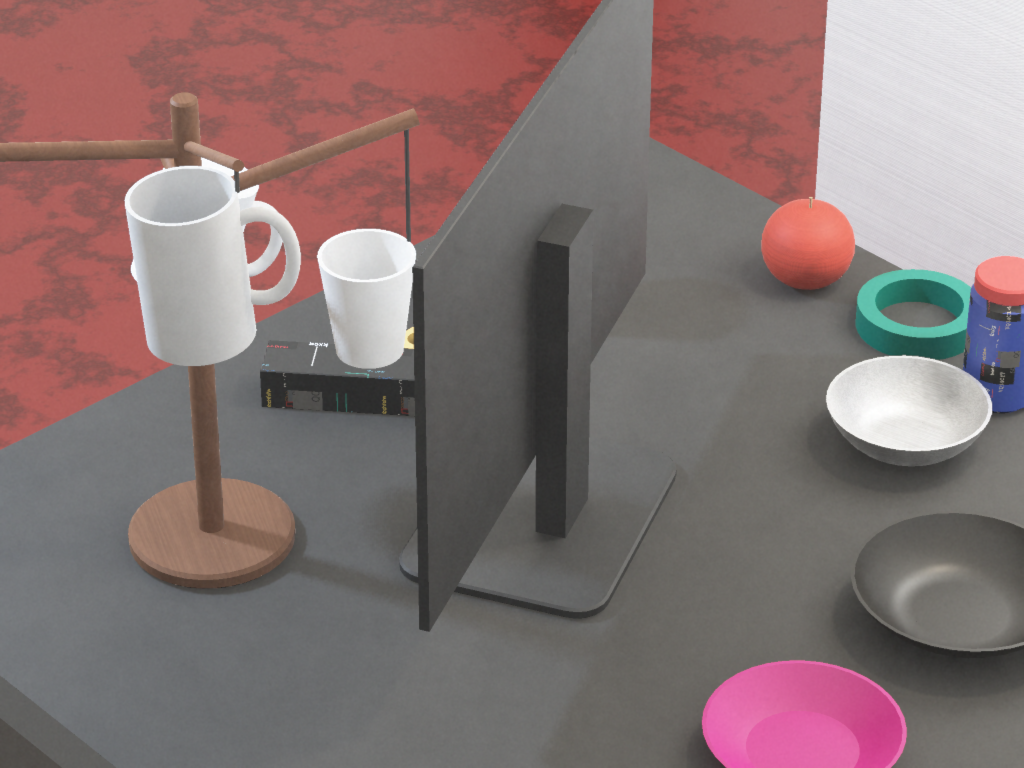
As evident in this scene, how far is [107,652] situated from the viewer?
2.440m

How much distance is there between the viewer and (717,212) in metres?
2.954

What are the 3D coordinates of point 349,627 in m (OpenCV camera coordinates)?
(-0.123, 0.185, 2.465)

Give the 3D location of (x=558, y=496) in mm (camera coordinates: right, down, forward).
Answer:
(36, 87, 2519)

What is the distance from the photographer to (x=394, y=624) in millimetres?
2468

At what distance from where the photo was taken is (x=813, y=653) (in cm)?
244.0

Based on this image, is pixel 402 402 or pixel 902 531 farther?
pixel 402 402

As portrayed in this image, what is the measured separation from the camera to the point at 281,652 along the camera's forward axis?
2440 mm

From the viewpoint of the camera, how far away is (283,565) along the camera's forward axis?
8.291ft

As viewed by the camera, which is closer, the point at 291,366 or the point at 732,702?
the point at 732,702

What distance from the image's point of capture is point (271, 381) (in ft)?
8.810

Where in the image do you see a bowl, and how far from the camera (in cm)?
(908, 409), 269.0 cm

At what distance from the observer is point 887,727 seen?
234.4cm

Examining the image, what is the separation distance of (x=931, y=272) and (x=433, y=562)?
705 mm

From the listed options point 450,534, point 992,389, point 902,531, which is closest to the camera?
point 450,534

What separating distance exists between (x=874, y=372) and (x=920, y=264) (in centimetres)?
59.4

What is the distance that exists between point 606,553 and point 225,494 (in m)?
0.309

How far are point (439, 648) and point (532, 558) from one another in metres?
0.120
